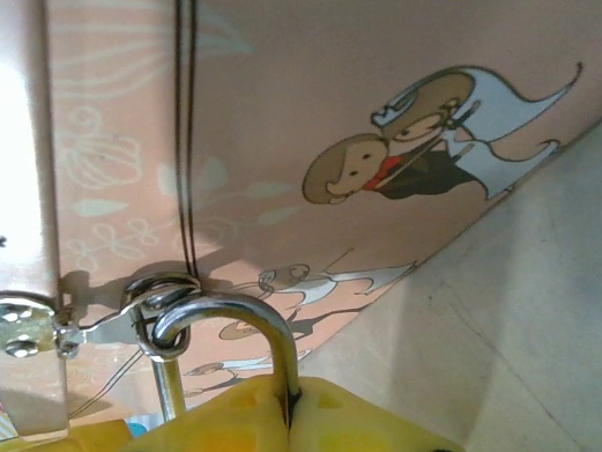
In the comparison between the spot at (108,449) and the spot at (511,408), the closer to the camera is the spot at (511,408).
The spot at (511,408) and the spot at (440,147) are 0.048 m apart.
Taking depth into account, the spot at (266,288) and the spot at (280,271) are 0.007 m apart.
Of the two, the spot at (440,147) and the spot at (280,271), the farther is the spot at (280,271).
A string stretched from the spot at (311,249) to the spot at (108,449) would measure 0.144 m.
